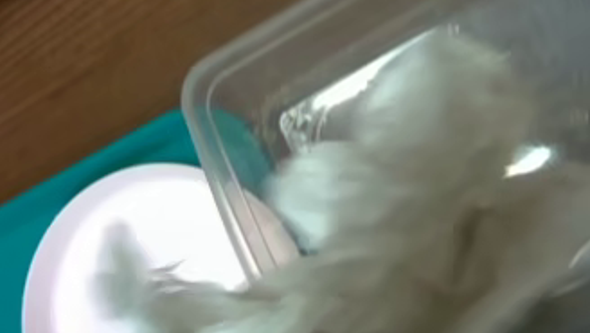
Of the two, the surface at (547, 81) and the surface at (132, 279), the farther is the surface at (132, 279).
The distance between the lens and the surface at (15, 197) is 408mm.
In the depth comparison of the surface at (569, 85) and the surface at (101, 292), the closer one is the surface at (569, 85).
